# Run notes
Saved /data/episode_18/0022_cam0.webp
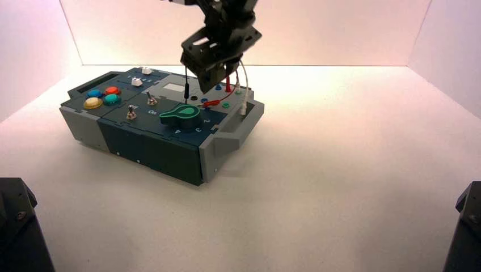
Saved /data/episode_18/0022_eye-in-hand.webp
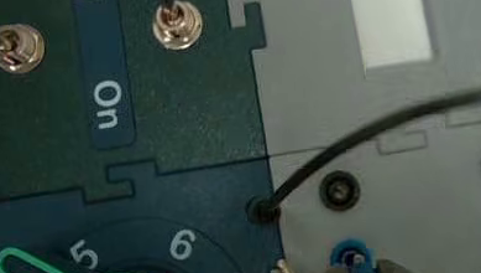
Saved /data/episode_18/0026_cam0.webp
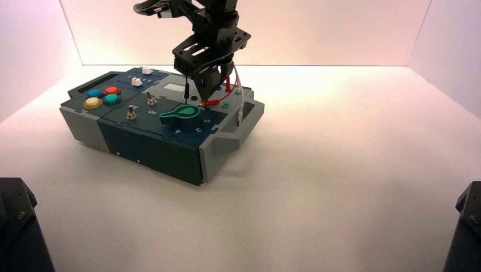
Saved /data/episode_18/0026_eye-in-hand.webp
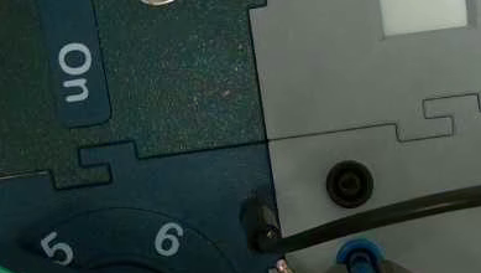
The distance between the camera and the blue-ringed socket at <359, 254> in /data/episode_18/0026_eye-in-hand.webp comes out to 146 millimetres.
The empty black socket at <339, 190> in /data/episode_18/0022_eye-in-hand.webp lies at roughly 171 millimetres from the camera.
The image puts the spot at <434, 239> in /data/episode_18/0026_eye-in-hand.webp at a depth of 145 millimetres.
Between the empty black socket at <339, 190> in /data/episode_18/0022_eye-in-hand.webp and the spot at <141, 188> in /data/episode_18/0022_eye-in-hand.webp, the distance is 65 millimetres.
